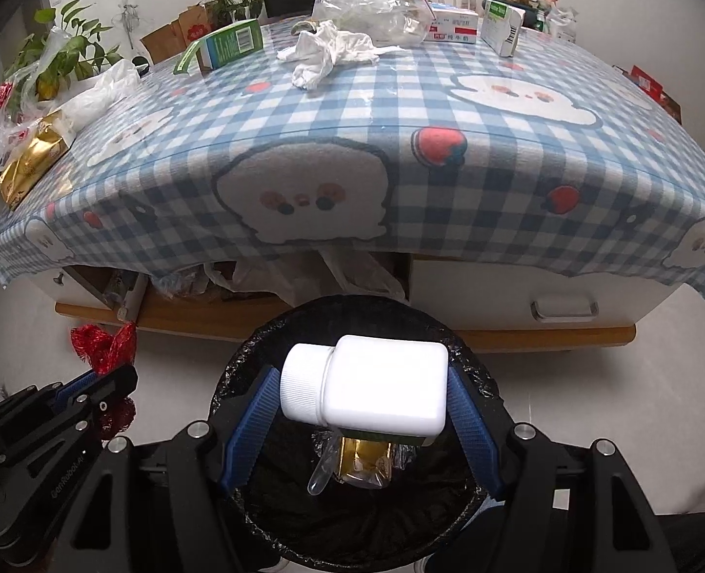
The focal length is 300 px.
The black-lined bin at pixel x=357, y=539 and the blue-and-white checked tablecloth at pixel x=455, y=139: which is further from the camera?

The black-lined bin.

the depth at pixel x=460, y=51 (centimetres)?

Around 21.4 cm.

Estimate the extra distance from the camera to the metal handle at pixel x=564, y=310 compared with pixel x=366, y=436. In centimetres, please.

Around 19.5 cm.

Find the depth of the white bottle at pixel x=382, y=382. In centimetres, please.

Around 10.9 cm.

Please give distance of the blue-and-white checked tablecloth at pixel x=455, y=139 from pixel x=159, y=130. In centimetres, please.

Around 22.0 cm.

the depth at pixel x=342, y=330 (centimetres)?

Around 33.5 cm.

Find the depth of pixel x=124, y=297. In centimetres, please.

Around 44.1 cm.

Tell me how far into the scene pixel x=577, y=409 sits, measured from the camera. In centimetres, please.

Around 43.4 cm.

